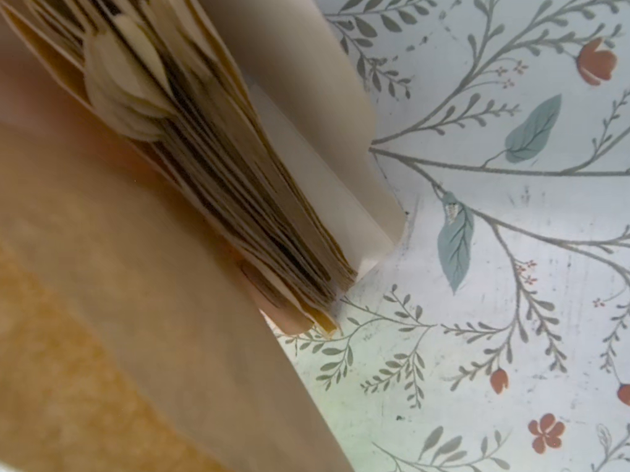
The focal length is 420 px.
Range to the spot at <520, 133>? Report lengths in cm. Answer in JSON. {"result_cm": 17.8}
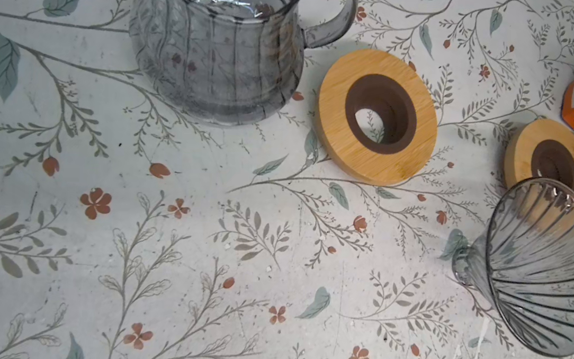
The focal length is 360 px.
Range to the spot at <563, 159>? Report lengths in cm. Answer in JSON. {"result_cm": 30.6}
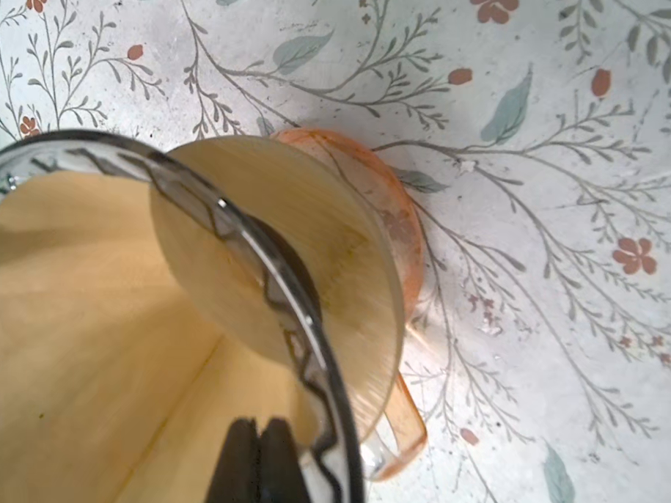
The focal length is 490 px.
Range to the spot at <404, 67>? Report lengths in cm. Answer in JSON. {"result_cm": 21.2}
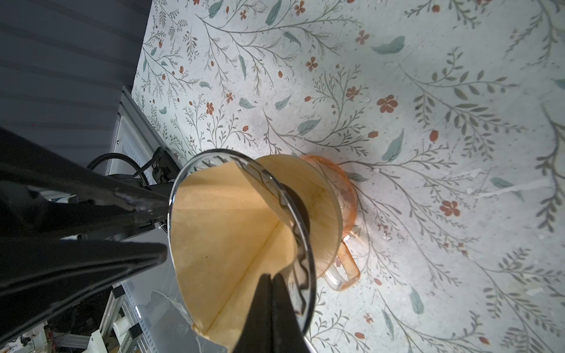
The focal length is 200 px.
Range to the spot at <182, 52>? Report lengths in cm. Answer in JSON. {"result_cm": 34.9}
